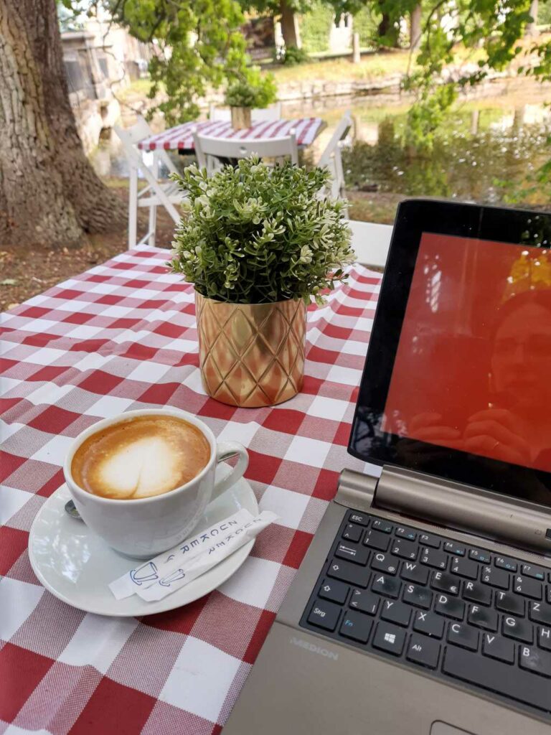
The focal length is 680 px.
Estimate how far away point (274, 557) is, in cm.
46.5
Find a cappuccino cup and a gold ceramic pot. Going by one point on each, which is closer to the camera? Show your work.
Cappuccino cup: at (147, 477), depth: about 44.5 cm
Gold ceramic pot: at (251, 349), depth: about 60.0 cm
Depths: 44.5 < 60.0
Answer: cappuccino cup
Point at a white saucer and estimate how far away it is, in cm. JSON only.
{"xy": [101, 563], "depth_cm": 44.1}
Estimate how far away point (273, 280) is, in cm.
57.3
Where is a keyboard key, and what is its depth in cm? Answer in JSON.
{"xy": [349, 573], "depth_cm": 42.0}
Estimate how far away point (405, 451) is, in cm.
47.7
